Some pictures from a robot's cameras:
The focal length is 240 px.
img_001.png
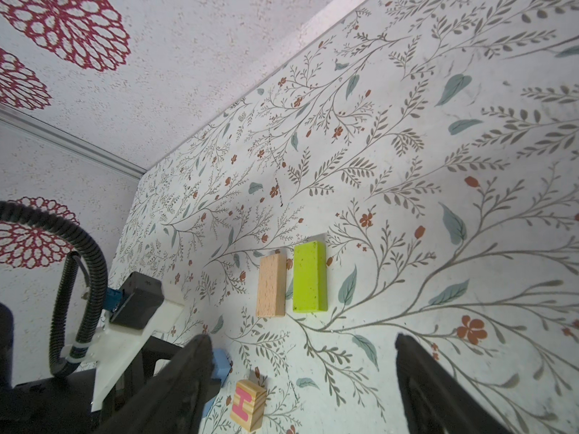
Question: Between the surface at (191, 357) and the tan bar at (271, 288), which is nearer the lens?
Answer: the surface at (191, 357)

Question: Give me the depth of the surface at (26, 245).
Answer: 64.0 cm

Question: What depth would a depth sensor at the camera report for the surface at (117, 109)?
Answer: 61.6 cm

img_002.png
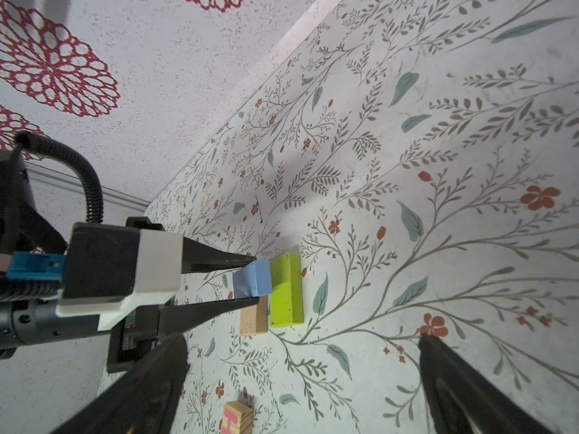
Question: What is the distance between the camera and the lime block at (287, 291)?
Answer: 22.5 cm

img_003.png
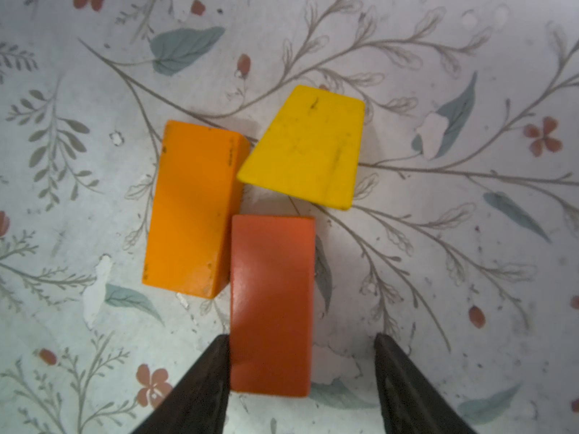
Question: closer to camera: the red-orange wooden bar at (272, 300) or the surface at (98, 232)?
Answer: the red-orange wooden bar at (272, 300)

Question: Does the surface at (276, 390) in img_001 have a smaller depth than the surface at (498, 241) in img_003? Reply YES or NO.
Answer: NO

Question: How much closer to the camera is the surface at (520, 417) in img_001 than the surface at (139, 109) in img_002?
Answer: 42.4 cm

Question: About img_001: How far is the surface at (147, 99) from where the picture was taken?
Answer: 58.0 cm

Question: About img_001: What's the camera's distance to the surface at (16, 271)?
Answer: 62.2 cm

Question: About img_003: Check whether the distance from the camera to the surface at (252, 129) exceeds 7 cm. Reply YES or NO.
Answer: YES

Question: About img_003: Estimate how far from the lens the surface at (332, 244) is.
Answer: 9.8 cm

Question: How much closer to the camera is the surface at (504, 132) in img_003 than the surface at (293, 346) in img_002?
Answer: 13.5 cm

